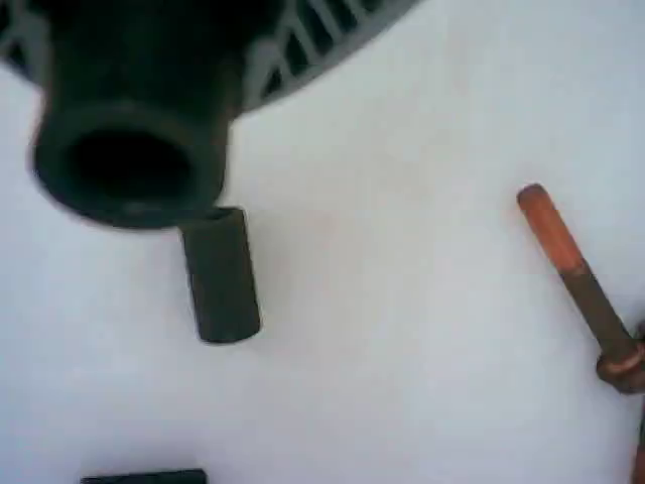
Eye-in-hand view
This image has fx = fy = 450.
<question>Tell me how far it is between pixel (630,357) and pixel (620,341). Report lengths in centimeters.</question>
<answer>0.9 cm</answer>
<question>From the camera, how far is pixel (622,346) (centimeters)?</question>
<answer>23.9 cm</answer>
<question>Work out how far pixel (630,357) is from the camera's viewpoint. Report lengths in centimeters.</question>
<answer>23.8 cm</answer>
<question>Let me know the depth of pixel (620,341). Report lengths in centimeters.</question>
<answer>23.9 cm</answer>
